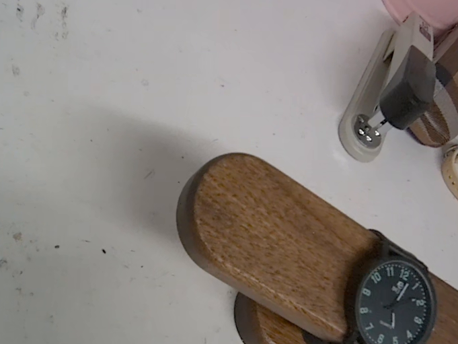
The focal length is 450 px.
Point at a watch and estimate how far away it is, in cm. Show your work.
Pixel: (391, 295)
Edge pixels: (348, 292), (424, 343)
Apparent size = √((424 - 348)² + (343 - 292)²) = 92 px
Real size ≈ 4.1 cm
Depth = focal length × real size / apparent size = 450 × 4.1 / 92 = 20.1 cm
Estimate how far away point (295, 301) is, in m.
0.187
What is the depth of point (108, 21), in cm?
29.4
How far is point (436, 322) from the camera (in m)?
0.209
